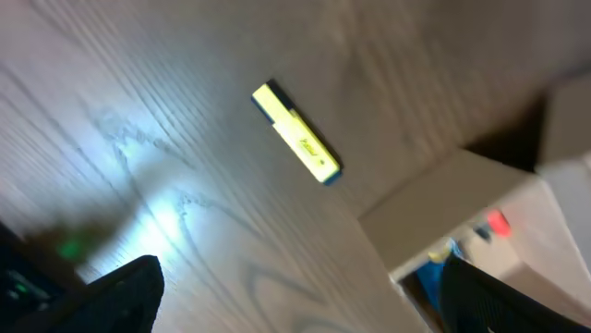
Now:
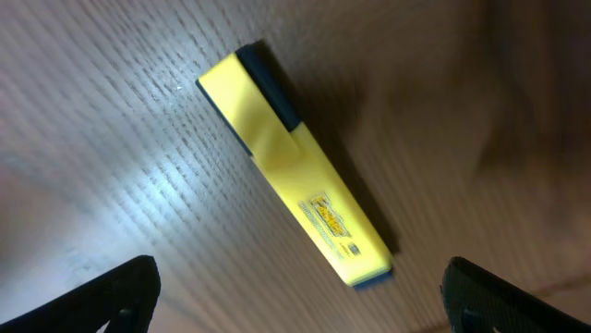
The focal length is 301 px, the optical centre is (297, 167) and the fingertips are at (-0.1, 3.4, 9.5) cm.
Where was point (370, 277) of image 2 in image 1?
[331, 175]
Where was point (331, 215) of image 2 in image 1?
[309, 146]
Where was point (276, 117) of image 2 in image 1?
[283, 106]
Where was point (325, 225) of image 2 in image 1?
[307, 150]
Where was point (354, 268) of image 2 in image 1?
[323, 172]
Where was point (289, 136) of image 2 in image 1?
[289, 114]
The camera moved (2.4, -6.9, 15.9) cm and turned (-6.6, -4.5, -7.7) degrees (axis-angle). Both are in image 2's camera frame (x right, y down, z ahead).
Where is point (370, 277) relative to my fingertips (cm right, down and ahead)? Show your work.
Same point in image 1: (331, 175)
Lens distortion: small
Corrected for the turn = (331, 175) rotated by (6.6, 4.5, 7.7) degrees = (356, 146)
Parallax in y = 146 - 277 = -131 px
Pixels from centre = 146 - 167 = -21 px
Depth = (focal length * move down - pixels from centre * move ahead) / parallax = (301 * (-6.9) - (-21) * 15.9) / (-131) = (-2076.9 - (-333.9)) / (-131) = -1743 / (-131) = 13.3 cm
Right of the camera = (x - centre x) * depth / focal length = (370 - 297) * 13.3 / 301 = 3.2 cm
Down from the camera = (y - centre y) * depth / focal length = (277 - 167) * 13.3 / 301 = 4.9 cm
Offset = (right, down, depth) - fingertips = (3.2, 4.9, 13.3) - (-0.1, 3.4, 9.5) = (3.3, 1.5, 3.8) cm
Between the fingers? no
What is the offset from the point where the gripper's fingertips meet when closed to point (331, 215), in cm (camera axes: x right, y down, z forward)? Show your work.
Same point in image 1: (309, 146)
Lens distortion: small
Corrected for the turn = (309, 146) rotated by (6.6, 4.5, 7.7) degrees = (338, 114)
Parallax in y = 114 - 215 = -101 px
Pixels from centre = 114 - 167 = -53 px
Depth = (focal length * move down - pixels from centre * move ahead) / parallax = (301 * (-6.9) - (-53) * 15.9) / (-101) = (-2076.9 - (-842.7)) / (-101) = -1234.2 / (-101) = 12.2 cm
Right of the camera = (x - centre x) * depth / focal length = (331 - 297) * 12.2 / 301 = 1.4 cm
Down from the camera = (y - centre y) * depth / focal length = (215 - 167) * 12.2 / 301 = 1.9 cm
Offset = (right, down, depth) - fingertips = (1.4, 1.9, 12.2) - (-0.1, 3.4, 9.5) = (1.5, -1.5, 2.7) cm
Between the fingers? no
